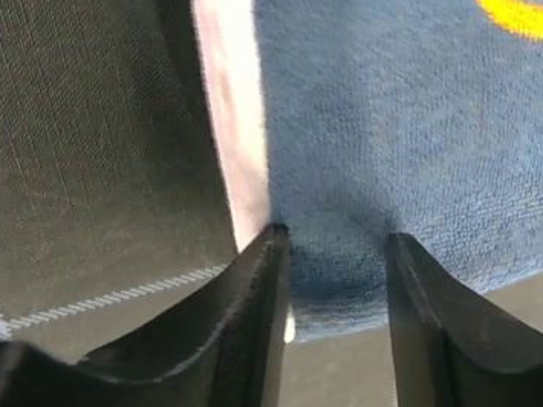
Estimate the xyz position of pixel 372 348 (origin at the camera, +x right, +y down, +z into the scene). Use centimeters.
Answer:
(3.2, 4.6, 19.2)

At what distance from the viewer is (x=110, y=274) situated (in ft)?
0.490

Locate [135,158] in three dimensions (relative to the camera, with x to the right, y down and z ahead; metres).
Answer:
(-0.029, -0.010, 0.136)

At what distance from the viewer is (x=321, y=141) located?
0.136 meters

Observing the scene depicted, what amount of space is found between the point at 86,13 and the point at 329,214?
7.0 centimetres

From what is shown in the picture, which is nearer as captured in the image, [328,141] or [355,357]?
[328,141]

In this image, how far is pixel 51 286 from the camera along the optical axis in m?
0.146

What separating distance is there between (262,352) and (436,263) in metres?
0.037

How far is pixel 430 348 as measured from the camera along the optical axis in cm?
7.4

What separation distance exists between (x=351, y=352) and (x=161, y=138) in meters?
0.096

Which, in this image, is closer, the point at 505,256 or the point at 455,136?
the point at 455,136

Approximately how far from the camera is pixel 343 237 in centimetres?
15.2

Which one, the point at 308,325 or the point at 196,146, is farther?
the point at 308,325

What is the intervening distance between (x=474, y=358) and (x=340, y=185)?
8.1 cm

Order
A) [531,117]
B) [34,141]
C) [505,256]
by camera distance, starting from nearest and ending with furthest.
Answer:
[34,141], [531,117], [505,256]

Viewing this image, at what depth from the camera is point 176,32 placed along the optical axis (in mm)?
124

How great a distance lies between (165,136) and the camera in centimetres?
13.5

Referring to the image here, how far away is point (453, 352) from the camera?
72mm

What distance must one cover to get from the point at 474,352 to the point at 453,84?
0.086 meters

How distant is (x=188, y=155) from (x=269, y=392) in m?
0.056

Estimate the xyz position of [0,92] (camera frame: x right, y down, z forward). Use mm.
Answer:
(-51, -21, 121)

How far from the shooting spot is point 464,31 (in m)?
0.133

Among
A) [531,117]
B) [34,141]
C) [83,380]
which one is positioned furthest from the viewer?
[531,117]
